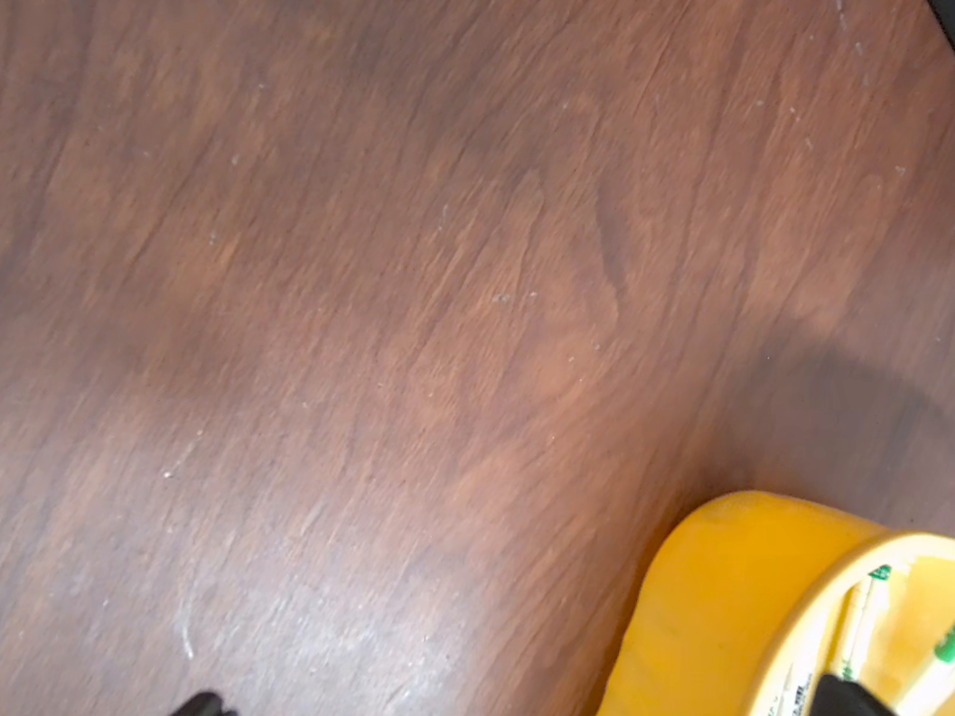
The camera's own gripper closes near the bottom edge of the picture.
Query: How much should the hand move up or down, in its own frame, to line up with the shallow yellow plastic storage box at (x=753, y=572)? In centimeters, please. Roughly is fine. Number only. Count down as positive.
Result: 4
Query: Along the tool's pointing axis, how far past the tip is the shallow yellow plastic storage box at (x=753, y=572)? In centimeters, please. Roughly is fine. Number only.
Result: 6
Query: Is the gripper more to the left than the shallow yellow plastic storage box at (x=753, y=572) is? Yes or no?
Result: Yes.
